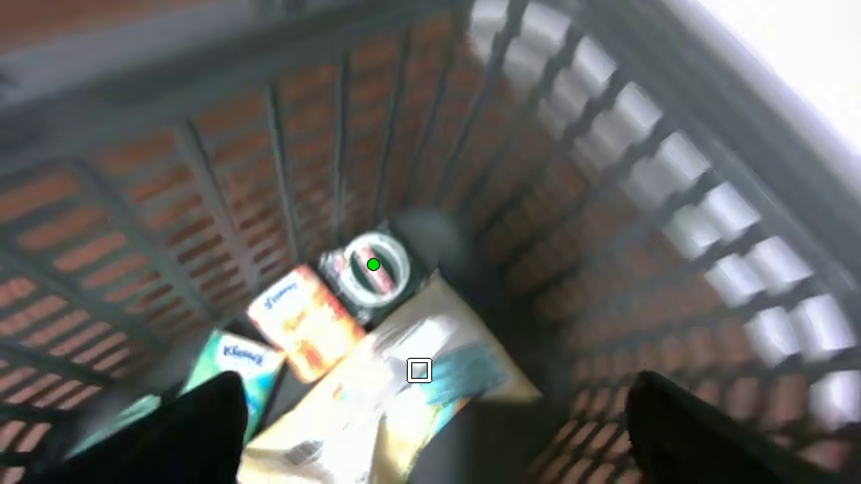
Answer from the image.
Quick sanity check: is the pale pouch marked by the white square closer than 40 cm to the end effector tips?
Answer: Yep.
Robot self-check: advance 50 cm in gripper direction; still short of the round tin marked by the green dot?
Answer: Nope.
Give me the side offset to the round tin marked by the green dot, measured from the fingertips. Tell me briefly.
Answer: Just about 5.0 cm to the left.
